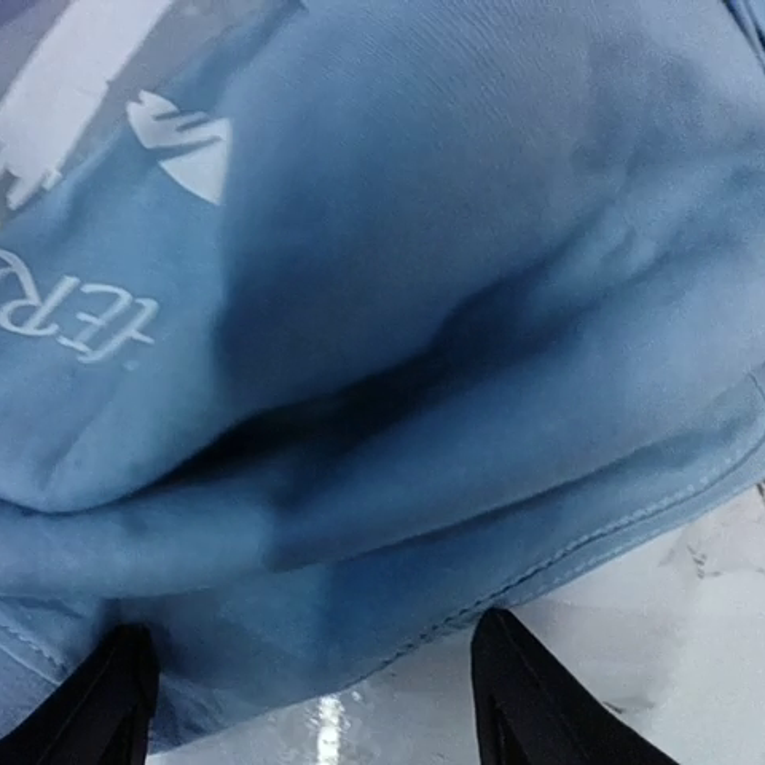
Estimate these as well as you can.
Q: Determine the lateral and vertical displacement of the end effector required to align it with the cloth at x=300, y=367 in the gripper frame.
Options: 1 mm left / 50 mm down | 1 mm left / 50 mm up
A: 1 mm left / 50 mm up
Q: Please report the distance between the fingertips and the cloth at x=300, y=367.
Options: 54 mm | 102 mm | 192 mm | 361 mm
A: 54 mm
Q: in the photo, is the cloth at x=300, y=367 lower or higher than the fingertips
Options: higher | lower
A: higher
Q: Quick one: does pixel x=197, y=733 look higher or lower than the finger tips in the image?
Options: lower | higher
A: lower
